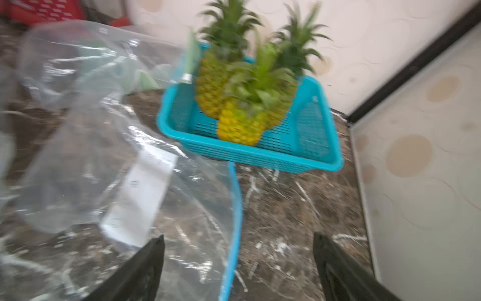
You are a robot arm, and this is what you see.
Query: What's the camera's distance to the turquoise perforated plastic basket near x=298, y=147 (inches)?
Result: 17.8
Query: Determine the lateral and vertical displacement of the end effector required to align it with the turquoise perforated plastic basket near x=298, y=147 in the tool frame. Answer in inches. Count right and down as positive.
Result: (6.1, 4.3)
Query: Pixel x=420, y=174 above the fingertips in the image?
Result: yes
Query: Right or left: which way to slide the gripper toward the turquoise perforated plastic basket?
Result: right
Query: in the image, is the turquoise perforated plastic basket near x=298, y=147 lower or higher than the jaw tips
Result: higher
